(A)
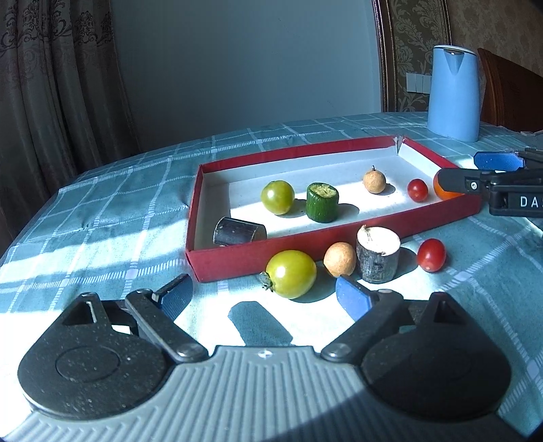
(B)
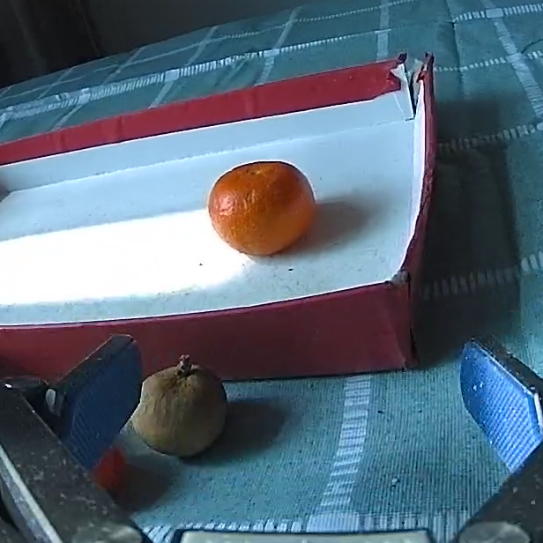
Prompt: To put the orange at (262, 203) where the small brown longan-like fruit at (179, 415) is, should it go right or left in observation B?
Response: left

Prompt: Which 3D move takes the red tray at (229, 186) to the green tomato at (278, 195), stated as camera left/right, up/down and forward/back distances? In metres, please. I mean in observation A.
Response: right: 0.061 meters, down: 0.020 meters and back: 0.088 meters

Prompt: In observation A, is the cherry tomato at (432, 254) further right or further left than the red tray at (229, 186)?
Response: right

